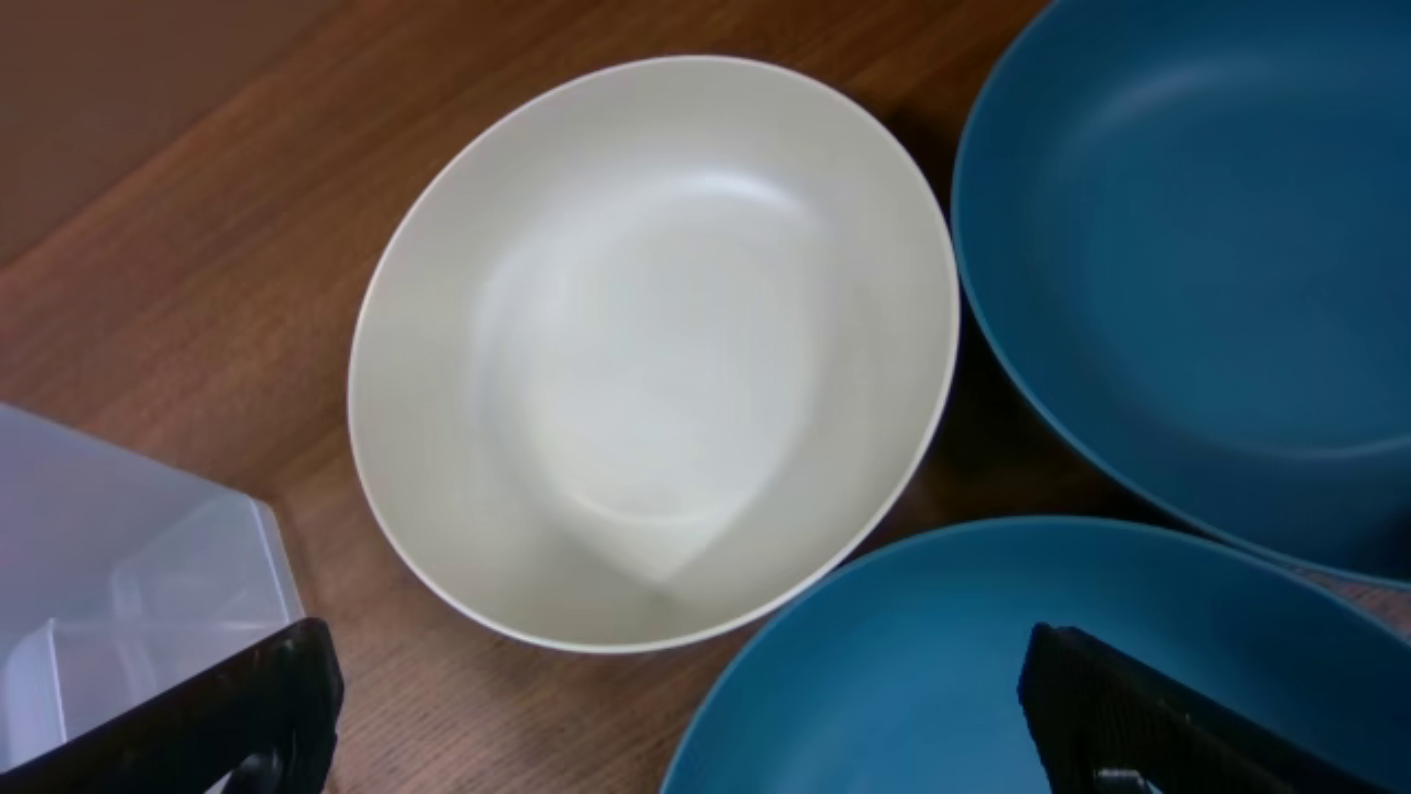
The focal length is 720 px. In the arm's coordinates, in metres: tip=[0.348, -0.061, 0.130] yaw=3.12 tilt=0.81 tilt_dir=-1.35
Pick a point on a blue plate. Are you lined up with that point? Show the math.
Blue plate: at (865, 702)
Going straight down, the gripper lands at: (796, 657)
Error right in the picture ≈ 0.015 m
Error up in the picture ≈ -0.013 m
Picture right, in the arm's axes = (cos(yaw), sin(yaw)) = (cos(3.12), sin(3.12)) = (-1.000, 0.022)
Picture up, in the arm's axes = (-sin(yaw), cos(yaw)) = (-0.022, -1.000)
Move = error right * picture right + error up * picture up = 0.015 * (-1.000, 0.022) + (-0.013) * (-0.022, -1.000) = (-0.015, 0.013) m
Target = tip + move = (0.348, -0.061) + (-0.015, 0.013) = (0.333, -0.048) m
Distance to move = sqrt((-0.015)^2 + 0.013^2) = 0.01985 m
Lined up (within 0.02 m)? 0.01985 < 0.02, so yes
